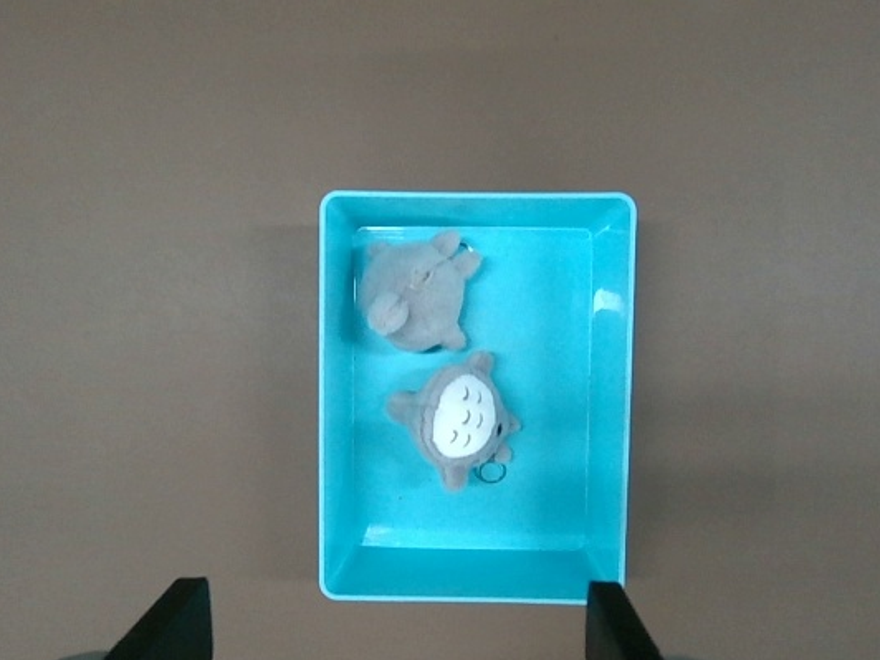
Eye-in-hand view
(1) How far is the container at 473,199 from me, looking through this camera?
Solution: Around 497 mm
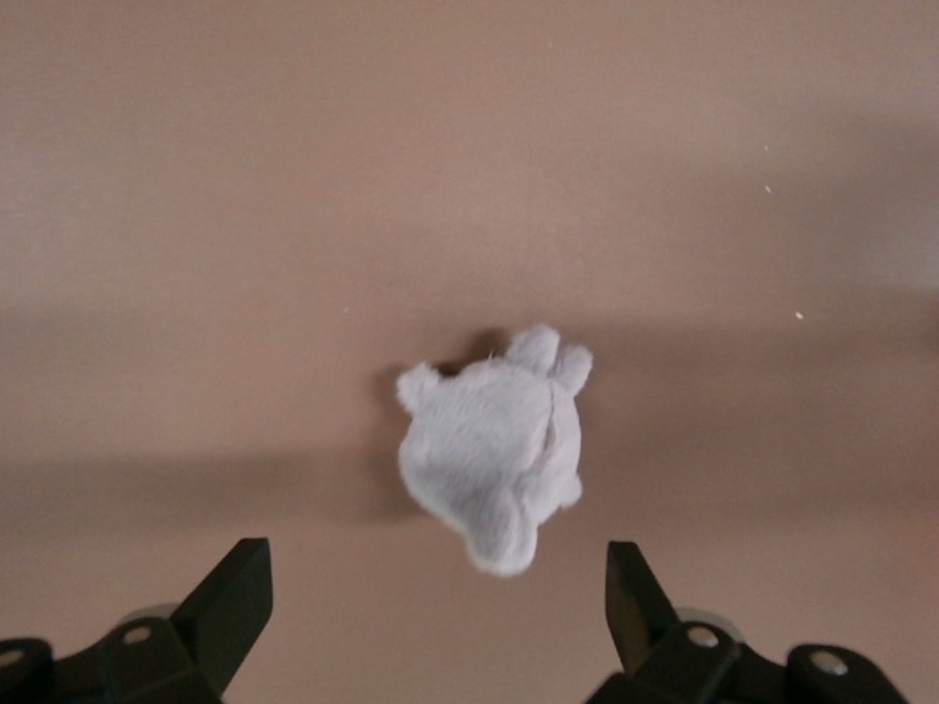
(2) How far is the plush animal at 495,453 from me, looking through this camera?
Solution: Around 252 mm
